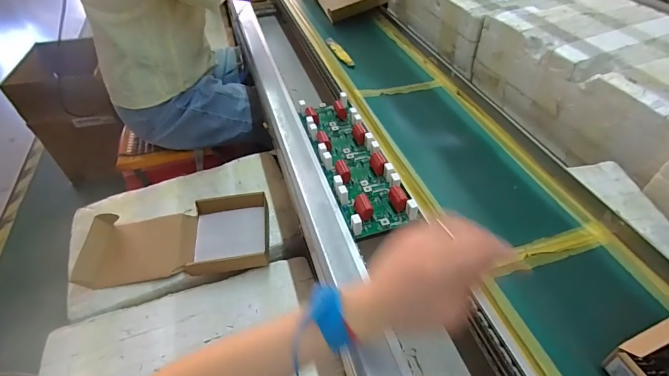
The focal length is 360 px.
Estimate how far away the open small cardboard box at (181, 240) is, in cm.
70.2
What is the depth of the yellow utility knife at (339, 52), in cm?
77.6
